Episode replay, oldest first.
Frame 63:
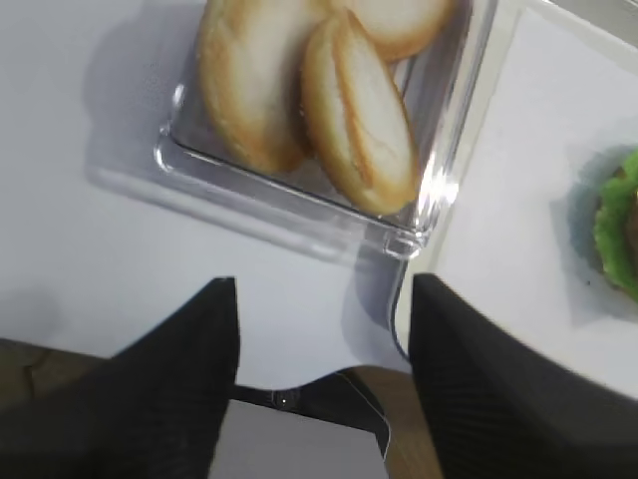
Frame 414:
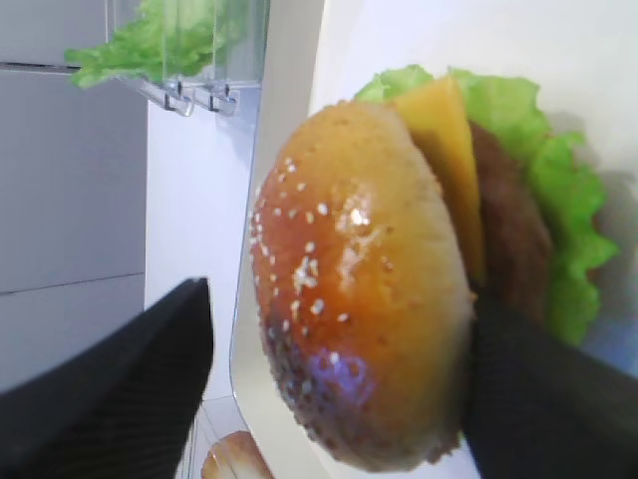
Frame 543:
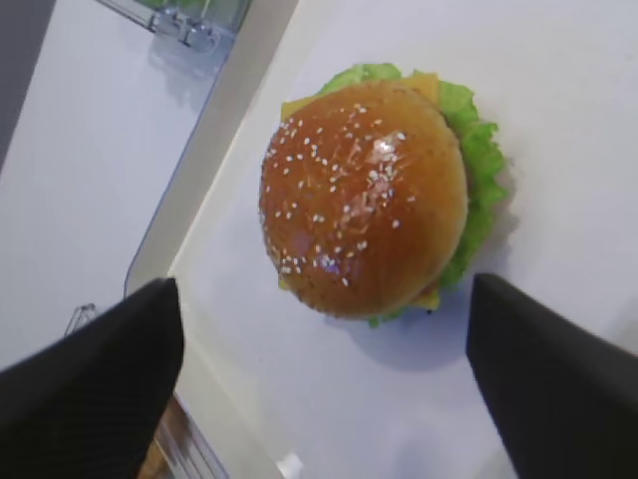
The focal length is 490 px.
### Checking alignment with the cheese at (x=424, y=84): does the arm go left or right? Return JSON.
{"answer": "right"}

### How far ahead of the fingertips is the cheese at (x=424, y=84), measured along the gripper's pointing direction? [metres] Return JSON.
{"answer_m": 0.095}

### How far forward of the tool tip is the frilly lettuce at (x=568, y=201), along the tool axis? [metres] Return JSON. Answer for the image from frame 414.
{"answer_m": 0.012}

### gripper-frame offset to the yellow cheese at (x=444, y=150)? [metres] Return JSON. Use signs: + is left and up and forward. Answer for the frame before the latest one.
{"left_m": -0.027, "up_m": 0.044, "forward_m": 0.006}

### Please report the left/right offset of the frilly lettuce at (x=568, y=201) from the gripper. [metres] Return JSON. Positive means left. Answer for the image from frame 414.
{"left_m": -0.061}

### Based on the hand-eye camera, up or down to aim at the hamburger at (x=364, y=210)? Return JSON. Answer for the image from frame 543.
{"answer": "up"}

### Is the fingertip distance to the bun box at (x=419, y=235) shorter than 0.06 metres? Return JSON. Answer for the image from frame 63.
{"answer": false}

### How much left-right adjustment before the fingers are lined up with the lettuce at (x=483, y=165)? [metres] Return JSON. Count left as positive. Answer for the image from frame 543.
{"left_m": -0.066}

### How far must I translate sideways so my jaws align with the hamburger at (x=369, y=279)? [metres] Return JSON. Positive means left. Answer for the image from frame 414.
{"left_m": -0.008}

